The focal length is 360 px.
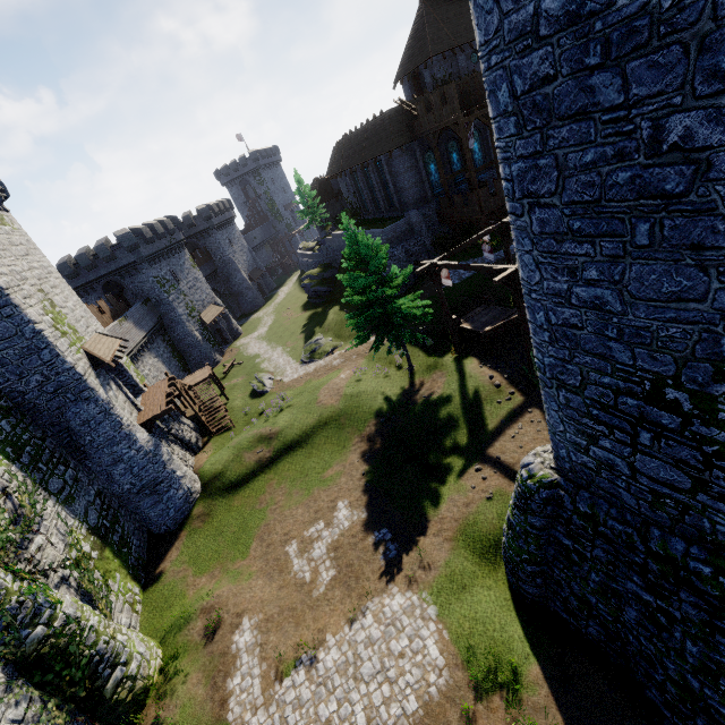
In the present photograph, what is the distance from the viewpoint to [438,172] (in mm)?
37000

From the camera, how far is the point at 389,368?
89.7 ft

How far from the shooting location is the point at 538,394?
61.9ft

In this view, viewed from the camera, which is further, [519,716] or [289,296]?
[289,296]

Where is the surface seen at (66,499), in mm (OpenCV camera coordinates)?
(-13930, 6419, 17047)

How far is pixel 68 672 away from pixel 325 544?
9422 mm

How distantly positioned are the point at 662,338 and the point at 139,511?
2510cm

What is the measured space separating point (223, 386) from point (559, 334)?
1379 inches

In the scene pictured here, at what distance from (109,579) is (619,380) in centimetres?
2133

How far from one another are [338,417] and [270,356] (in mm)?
19100

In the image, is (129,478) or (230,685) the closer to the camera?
(230,685)

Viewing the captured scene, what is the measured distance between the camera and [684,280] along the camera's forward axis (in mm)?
4438

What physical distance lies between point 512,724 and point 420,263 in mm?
20091

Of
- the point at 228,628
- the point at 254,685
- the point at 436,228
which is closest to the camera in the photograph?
the point at 254,685

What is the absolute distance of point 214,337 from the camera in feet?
155

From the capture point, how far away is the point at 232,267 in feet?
194

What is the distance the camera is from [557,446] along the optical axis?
8531 mm

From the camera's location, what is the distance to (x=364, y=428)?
22.8 metres

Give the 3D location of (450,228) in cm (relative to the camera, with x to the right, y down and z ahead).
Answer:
(885, -1354, 3656)

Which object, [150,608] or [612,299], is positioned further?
[150,608]

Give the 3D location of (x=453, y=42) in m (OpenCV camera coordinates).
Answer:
(9.21, -32.31, 36.59)

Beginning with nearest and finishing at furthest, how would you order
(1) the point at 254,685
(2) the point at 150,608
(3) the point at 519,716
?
(3) the point at 519,716, (1) the point at 254,685, (2) the point at 150,608

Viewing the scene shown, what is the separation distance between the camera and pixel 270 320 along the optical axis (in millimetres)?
53219
